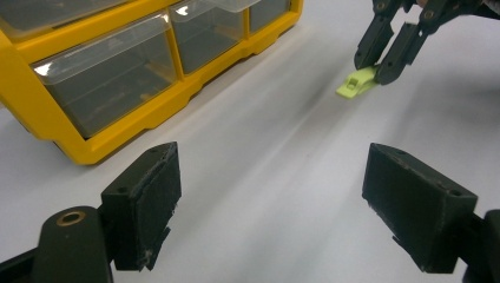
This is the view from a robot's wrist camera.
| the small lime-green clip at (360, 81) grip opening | 0.6 inches |
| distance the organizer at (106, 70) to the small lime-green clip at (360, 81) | 8.2 inches |
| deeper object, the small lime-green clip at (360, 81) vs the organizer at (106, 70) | The organizer |
